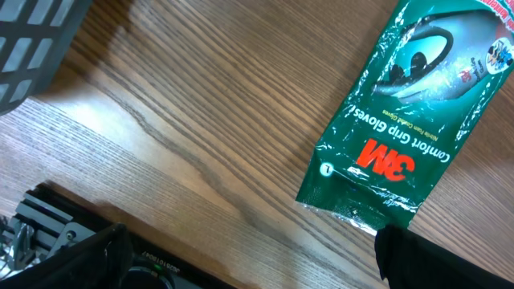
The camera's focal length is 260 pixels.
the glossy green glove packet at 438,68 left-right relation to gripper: right
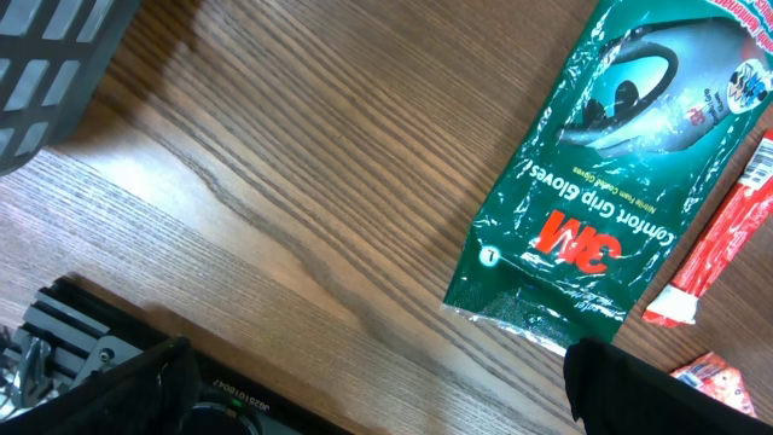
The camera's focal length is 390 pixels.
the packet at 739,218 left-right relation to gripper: right
